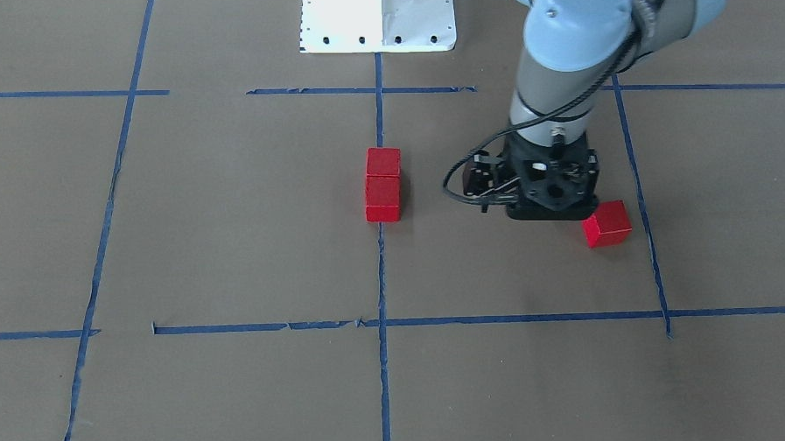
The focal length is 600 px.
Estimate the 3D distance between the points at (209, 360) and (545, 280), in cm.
47.9
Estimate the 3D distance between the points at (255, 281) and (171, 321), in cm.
12.1
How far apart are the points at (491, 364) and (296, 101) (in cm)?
51.9
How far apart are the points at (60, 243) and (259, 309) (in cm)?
30.5
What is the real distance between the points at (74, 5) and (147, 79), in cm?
22.4
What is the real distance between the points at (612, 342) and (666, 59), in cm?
53.6
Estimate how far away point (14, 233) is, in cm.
86.7
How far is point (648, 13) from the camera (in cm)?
49.1
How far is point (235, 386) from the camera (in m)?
0.792
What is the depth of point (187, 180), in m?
0.914
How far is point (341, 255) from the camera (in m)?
0.876
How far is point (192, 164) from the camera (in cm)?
92.4
